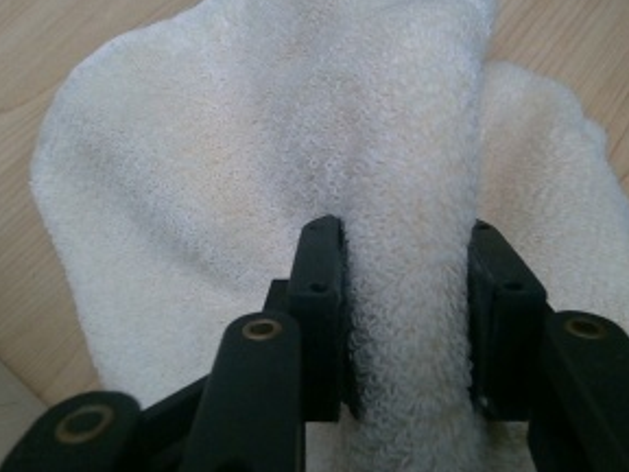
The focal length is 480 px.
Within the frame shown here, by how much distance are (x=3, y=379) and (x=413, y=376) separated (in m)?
0.167

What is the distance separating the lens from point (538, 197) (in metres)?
0.160

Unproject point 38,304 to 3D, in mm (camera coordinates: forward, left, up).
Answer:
(199, 111, -28)

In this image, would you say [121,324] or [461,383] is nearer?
[461,383]

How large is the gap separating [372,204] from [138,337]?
11.0cm

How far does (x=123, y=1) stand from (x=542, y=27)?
0.658ft

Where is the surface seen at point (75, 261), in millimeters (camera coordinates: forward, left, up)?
(187, 91, -10)

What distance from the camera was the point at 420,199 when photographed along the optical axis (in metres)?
0.104

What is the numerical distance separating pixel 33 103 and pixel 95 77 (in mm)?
45

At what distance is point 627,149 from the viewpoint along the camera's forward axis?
8.29 inches

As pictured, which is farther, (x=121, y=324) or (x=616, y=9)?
(x=616, y=9)

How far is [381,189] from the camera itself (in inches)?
4.42

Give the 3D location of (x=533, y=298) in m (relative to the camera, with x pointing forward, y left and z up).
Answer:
(0.077, -0.037, -0.010)

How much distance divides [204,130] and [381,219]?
0.343ft

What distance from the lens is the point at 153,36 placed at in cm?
19.8

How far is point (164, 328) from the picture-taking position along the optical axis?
175 mm

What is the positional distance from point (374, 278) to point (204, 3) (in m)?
0.164

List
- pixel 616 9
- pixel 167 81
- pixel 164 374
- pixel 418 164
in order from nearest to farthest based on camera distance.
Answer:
pixel 418 164, pixel 164 374, pixel 167 81, pixel 616 9

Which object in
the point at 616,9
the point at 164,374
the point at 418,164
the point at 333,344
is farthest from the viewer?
the point at 616,9

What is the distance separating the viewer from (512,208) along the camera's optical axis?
163 mm

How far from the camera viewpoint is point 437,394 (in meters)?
0.088

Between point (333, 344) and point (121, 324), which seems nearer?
point (333, 344)

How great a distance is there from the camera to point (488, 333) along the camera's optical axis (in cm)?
8.2
